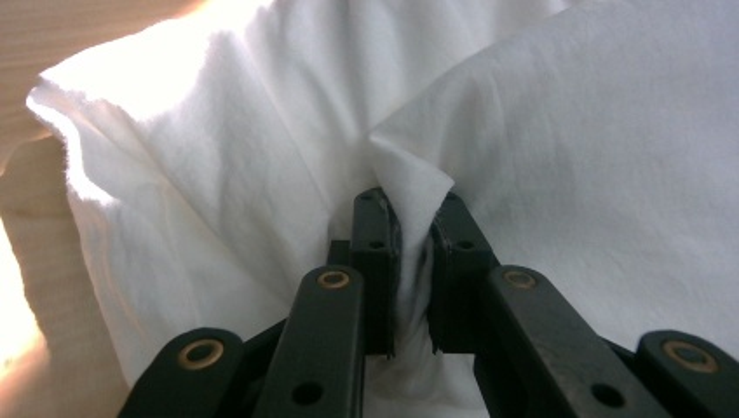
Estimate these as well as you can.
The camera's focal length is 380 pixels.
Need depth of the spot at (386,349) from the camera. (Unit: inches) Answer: 3.1
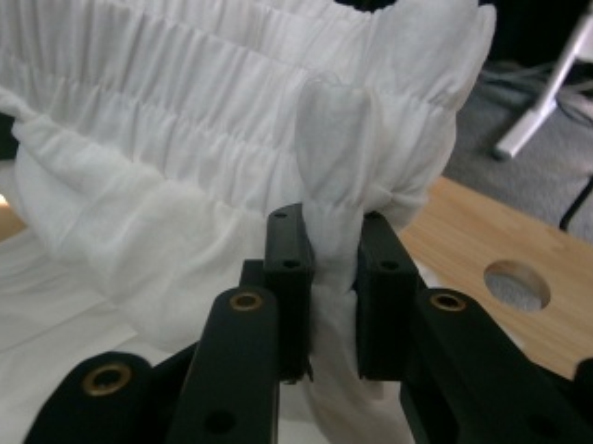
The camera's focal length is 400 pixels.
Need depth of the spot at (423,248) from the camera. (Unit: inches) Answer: 13.8
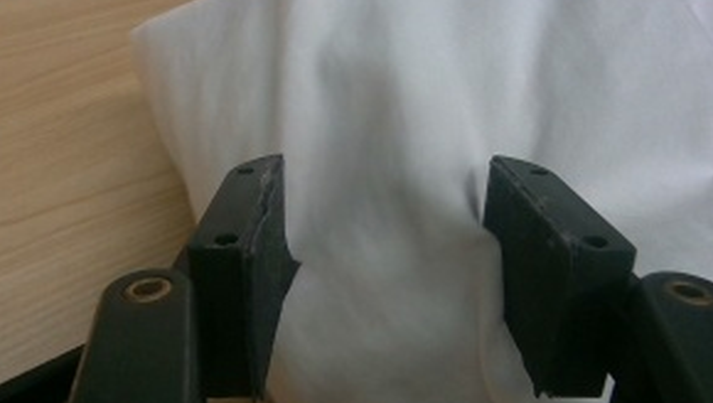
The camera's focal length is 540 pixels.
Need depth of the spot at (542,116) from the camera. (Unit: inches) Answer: 5.0
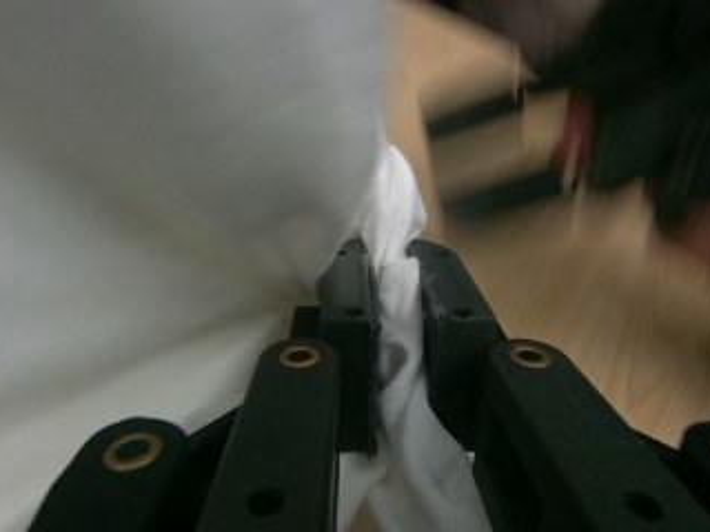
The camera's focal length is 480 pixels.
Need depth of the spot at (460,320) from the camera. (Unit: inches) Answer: 3.0
